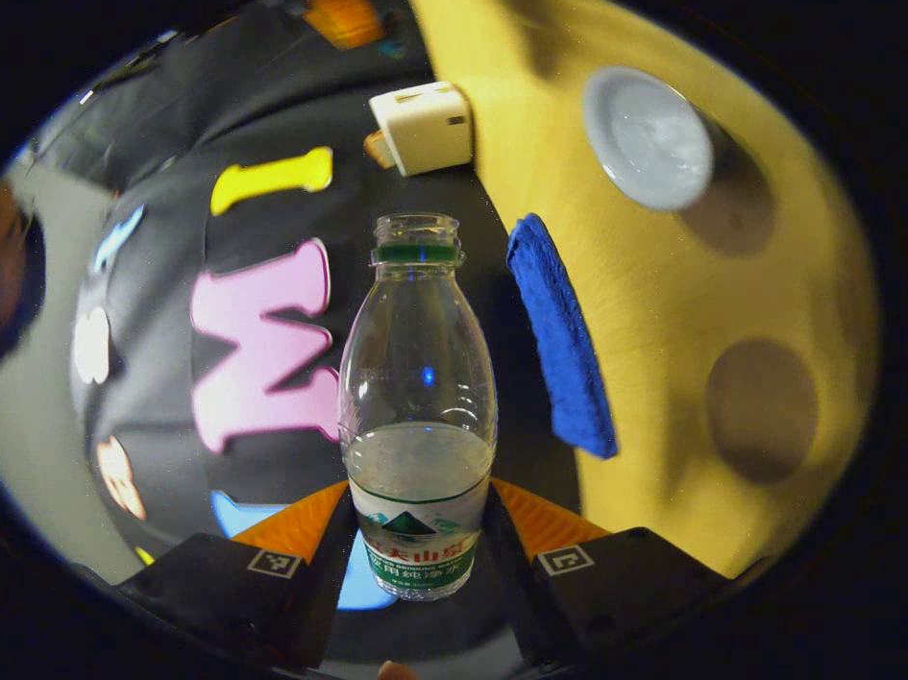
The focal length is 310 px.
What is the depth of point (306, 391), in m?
0.397
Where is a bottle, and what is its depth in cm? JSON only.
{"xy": [419, 400], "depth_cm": 9.6}
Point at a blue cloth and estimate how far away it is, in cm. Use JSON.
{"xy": [559, 327], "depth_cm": 31.2}
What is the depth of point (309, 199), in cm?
49.8
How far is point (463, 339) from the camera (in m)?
0.101
